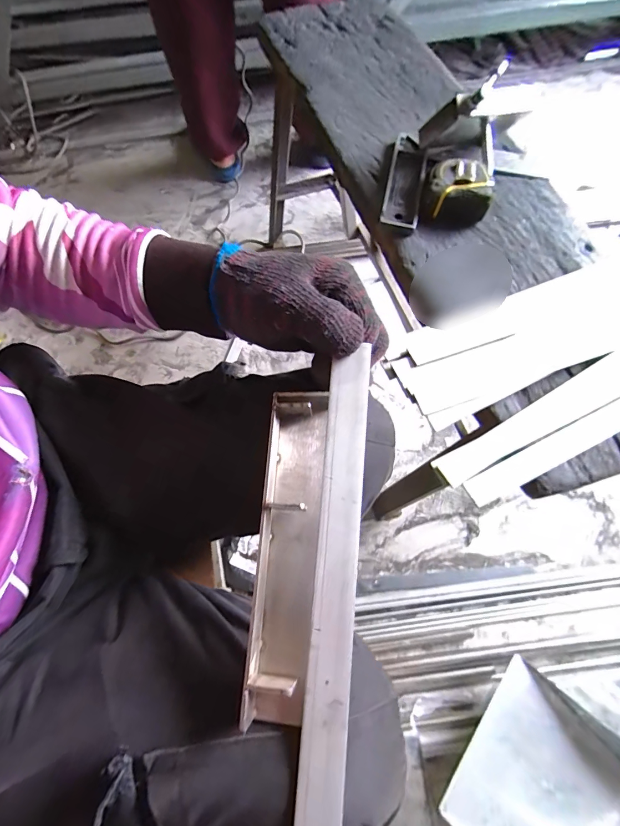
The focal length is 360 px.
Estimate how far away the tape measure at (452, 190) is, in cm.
44.7
